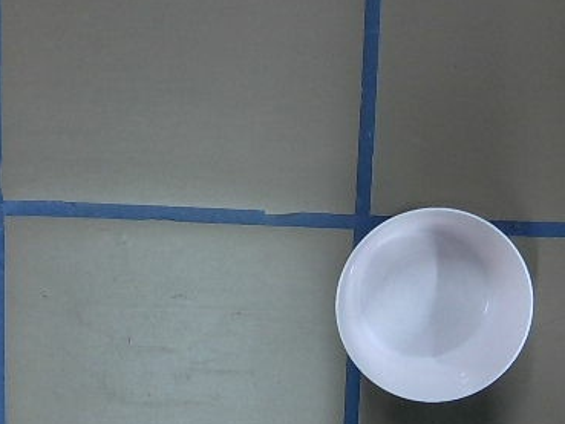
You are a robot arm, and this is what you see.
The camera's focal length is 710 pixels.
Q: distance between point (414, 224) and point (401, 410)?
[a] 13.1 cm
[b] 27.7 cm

a

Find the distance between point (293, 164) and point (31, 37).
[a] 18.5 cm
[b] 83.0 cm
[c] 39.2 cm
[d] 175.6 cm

a

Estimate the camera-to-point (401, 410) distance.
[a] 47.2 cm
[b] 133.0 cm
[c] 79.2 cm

a

